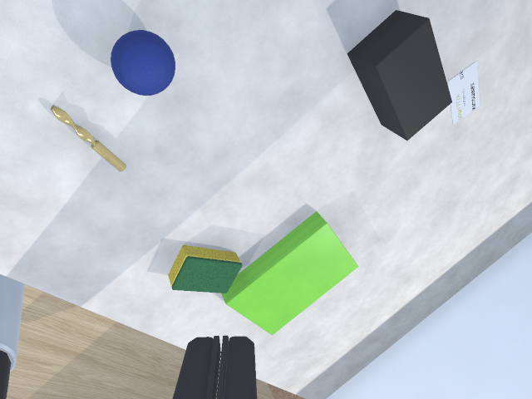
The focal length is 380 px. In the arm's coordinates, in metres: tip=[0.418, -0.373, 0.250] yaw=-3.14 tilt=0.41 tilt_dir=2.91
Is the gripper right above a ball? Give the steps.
Ball: pixel (143, 62)
Going straight down, the gripper lands at: (102, 34)
Error right in the picture ~ 0.025 m
Error up in the picture ~ -0.014 m
Picture right, in the arm's axes = (cos(yaw), sin(yaw)) = (cos(-3.14), sin(-3.14)) = (-1.000, -0.002)
Picture up, in the arm's axes = (-sin(yaw), cos(yaw)) = (0.002, -1.000)
Move = error right * picture right + error up * picture up = 0.025 * (-1.000, -0.002) + (-0.014) * (0.002, -1.000) = (-0.025, 0.014) m
Target = tip + move = (0.418, -0.373) + (-0.025, 0.014) = (0.393, -0.359) m
Distance to move = sqrt((-0.025)**2 + 0.014**2) = 0.029 m
Lined up (within 0.02 m)? 0.029 >= 0.02, so no
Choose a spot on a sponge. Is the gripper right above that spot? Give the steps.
Sponge: pixel (204, 269)
Going straight down, the gripper lands at: (102, 34)
Error right in the picture ~ 0.055 m
Error up in the picture ~ -0.304 m
Picture right, in the arm's axes = (cos(yaw), sin(yaw)) = (cos(-3.14), sin(-3.14)) = (-1.000, -0.002)
Picture up, in the arm's axes = (-sin(yaw), cos(yaw)) = (0.002, -1.000)
Move = error right * picture right + error up * picture up = 0.055 * (-1.000, -0.002) + (-0.304) * (0.002, -1.000) = (-0.056, 0.304) m
Target = tip + move = (0.418, -0.373) + (-0.056, 0.304) = (0.362, -0.069) m
Distance to move = sqrt((-0.056)**2 + 0.304**2) = 0.309 m
Lined up (within 0.02 m)? 0.309 >= 0.02, so no
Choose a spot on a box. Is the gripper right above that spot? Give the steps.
Box: pixel (402, 73)
Going straight down, the gripper lands at: (102, 34)
Error right in the picture ~ 0.313 m
Error up in the picture ~ -0.061 m
Picture right, in the arm's axes = (cos(yaw), sin(yaw)) = (cos(-3.14), sin(-3.14)) = (-1.000, -0.002)
Picture up, in the arm's axes = (-sin(yaw), cos(yaw)) = (0.002, -1.000)
Move = error right * picture right + error up * picture up = 0.313 * (-1.000, -0.002) + (-0.061) * (0.002, -1.000) = (-0.313, 0.060) m
Target = tip + move = (0.418, -0.373) + (-0.313, 0.060) = (0.105, -0.313) m
Distance to move = sqrt((-0.313)**2 + 0.060**2) = 0.319 m
Lined up (within 0.02 m)? 0.319 >= 0.02, so no
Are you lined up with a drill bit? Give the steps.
Drill bit: pixel (89, 139)
Going straight down, the gripper lands at: (102, 34)
Error right in the picture ~ -0.037 m
Error up in the picture ~ -0.095 m
Picture right, in the arm's axes = (cos(yaw), sin(yaw)) = (cos(-3.14), sin(-3.14)) = (-1.000, -0.002)
Picture up, in the arm's axes = (-sin(yaw), cos(yaw)) = (0.002, -1.000)
Move = error right * picture right + error up * picture up = -0.037 * (-1.000, -0.002) + (-0.095) * (0.002, -1.000) = (0.037, 0.095) m
Target = tip + move = (0.418, -0.373) + (0.037, 0.095) = (0.455, -0.278) m
Distance to move = sqrt(0.037**2 + 0.095**2) = 0.102 m
Lined up (within 0.02 m)? 0.102 >= 0.02, so no
